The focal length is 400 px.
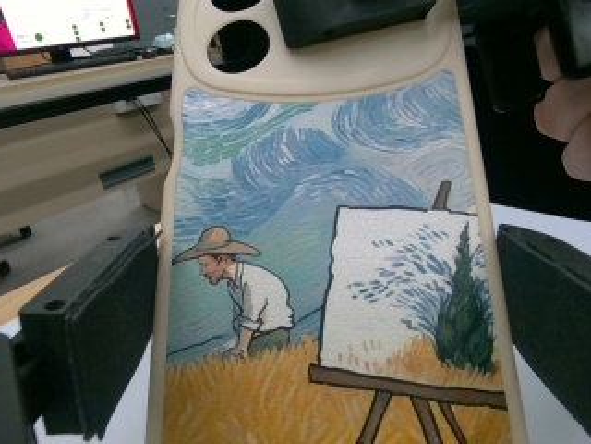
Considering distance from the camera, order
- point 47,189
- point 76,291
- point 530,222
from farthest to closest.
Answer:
point 47,189 → point 530,222 → point 76,291

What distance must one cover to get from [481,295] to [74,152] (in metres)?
1.475

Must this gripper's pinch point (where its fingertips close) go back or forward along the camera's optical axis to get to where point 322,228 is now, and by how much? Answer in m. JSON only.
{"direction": "back", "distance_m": 0.026}

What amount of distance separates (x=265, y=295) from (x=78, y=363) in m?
0.036

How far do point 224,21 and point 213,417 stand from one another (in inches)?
3.63

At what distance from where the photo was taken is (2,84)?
116.9cm

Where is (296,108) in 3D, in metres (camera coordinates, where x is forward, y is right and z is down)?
(0.095, 0.000, -0.027)

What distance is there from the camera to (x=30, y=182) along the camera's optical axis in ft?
4.077

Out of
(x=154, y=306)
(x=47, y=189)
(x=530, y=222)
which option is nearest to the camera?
(x=154, y=306)

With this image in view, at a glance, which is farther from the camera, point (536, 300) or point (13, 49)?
point (13, 49)

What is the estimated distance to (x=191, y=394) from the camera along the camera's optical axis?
3.09 inches

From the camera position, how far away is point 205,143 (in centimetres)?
9.4

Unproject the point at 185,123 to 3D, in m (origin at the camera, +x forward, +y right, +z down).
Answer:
(0.096, -0.027, -0.024)

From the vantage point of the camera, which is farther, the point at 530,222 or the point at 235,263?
the point at 530,222

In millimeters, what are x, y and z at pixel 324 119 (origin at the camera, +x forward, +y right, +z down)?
(94, 7, -24)

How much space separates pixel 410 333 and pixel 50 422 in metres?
0.066

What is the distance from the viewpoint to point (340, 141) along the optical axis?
0.304 ft

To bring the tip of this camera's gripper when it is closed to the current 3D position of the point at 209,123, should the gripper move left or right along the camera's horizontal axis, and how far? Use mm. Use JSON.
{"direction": "left", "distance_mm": 26}

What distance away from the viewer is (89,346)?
0.063 meters

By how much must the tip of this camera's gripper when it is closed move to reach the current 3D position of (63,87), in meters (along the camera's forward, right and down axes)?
(1.023, -0.682, -0.398)

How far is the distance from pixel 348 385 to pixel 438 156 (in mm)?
53

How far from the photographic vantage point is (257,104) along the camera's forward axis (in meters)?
0.096

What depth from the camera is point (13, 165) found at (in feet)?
3.913

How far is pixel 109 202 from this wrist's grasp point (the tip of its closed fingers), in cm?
233.8

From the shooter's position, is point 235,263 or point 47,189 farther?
point 47,189

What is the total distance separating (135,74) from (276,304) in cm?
134.0

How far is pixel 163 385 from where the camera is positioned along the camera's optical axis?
7.9cm
